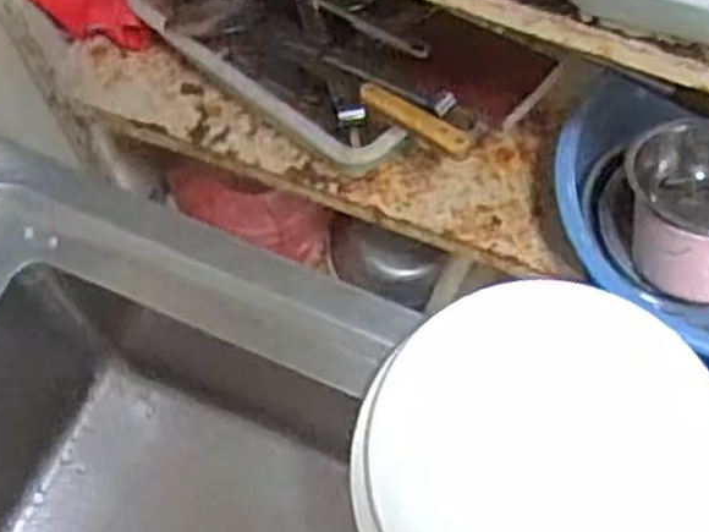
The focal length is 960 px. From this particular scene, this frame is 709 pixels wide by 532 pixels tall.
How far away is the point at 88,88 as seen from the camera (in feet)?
3.516

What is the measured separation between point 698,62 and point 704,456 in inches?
10.16

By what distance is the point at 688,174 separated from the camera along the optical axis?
0.876 metres

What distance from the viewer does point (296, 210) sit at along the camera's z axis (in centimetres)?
138.6

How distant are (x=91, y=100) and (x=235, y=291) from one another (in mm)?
442

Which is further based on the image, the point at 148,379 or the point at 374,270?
the point at 374,270

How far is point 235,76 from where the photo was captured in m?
0.975

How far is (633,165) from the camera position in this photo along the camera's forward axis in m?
0.857

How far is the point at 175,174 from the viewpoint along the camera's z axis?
4.556 feet

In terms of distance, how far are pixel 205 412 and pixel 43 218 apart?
27.8cm

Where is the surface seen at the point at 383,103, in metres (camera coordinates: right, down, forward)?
(0.026, -0.149, 0.878)

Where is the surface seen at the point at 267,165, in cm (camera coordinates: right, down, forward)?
(-9.4, -10.8, 103.8)

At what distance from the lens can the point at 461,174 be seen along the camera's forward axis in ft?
3.349

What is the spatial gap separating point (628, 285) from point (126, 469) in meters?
0.499

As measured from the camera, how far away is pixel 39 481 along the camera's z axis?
0.909 m

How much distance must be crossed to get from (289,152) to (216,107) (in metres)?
0.102

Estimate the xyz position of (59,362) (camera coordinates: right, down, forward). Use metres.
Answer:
(-0.275, 0.089, 0.924)

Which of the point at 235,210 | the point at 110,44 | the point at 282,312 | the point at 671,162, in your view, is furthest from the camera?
the point at 235,210

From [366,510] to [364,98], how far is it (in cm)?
40.9

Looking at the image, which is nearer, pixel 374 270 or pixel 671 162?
pixel 671 162

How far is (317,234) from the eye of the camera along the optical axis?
55.50 inches

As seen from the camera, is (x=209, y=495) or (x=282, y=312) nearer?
(x=282, y=312)

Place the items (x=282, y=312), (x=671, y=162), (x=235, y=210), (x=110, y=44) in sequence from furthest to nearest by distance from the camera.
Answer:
(x=235, y=210), (x=110, y=44), (x=671, y=162), (x=282, y=312)
